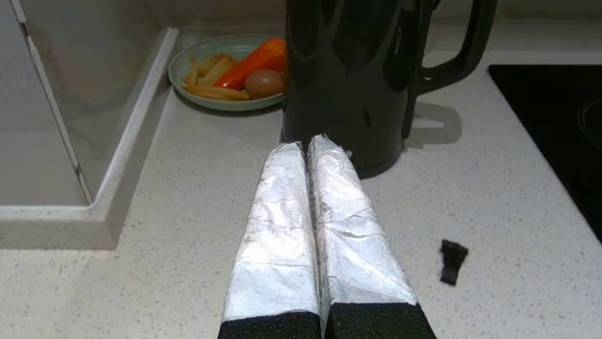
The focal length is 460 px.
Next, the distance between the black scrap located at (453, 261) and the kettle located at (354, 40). 21.5 cm
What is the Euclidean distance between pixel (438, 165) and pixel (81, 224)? 37.8 cm
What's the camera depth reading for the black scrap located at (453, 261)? 42.5 cm
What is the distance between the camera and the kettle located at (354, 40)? 40.9 cm
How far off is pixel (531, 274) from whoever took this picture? 42.1 cm
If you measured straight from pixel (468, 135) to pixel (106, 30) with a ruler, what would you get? 42.4 cm
